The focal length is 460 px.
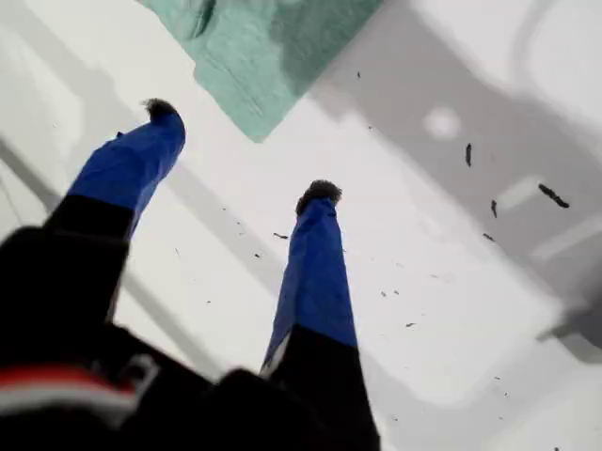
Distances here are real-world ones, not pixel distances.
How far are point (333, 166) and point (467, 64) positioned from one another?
0.268ft

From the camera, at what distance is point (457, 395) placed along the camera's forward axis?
11.10 inches

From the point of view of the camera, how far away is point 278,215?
0.916 ft

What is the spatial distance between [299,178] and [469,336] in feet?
0.420

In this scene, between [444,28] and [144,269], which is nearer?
[444,28]

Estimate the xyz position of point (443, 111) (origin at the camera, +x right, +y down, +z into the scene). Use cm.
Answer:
(6.3, -4.9, 20.0)

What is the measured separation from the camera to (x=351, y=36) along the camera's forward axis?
0.661ft

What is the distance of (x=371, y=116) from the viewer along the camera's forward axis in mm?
217

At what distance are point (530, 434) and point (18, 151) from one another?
0.422m

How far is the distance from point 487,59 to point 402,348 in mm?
175

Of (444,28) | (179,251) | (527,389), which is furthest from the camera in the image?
(179,251)

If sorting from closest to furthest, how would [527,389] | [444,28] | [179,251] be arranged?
[444,28] → [527,389] → [179,251]

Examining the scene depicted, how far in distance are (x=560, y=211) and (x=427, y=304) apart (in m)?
0.087

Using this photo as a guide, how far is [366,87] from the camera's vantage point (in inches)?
8.32

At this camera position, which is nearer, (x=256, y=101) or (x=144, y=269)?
(x=256, y=101)

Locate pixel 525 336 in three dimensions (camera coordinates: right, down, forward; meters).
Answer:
(0.116, 0.057, 0.237)

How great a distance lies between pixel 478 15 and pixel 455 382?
0.665 feet

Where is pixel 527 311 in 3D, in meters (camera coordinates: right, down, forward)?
(0.113, 0.042, 0.229)

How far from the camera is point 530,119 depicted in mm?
185

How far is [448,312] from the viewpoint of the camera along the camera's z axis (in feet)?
0.830

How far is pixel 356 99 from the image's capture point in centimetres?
21.6

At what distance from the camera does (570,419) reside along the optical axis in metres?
0.250

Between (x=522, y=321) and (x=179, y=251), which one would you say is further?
(x=179, y=251)
